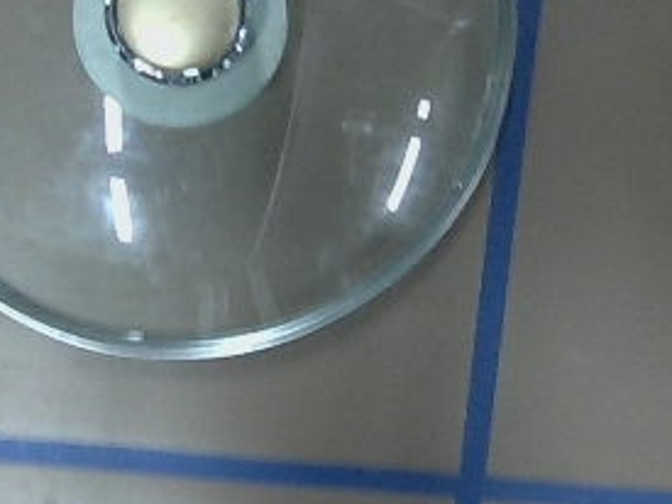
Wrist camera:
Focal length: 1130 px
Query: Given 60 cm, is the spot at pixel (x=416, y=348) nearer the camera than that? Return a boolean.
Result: true
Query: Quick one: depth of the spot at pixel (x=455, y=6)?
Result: about 38.3 cm
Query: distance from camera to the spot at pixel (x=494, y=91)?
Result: about 38.5 cm
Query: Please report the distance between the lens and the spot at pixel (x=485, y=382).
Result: about 38.5 cm
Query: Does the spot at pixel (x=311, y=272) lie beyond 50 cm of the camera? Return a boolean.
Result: false
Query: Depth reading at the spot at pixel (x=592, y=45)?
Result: about 38.2 cm
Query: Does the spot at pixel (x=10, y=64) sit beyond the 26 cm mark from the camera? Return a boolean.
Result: true
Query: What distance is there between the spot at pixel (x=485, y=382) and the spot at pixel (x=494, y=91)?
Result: about 9.7 cm
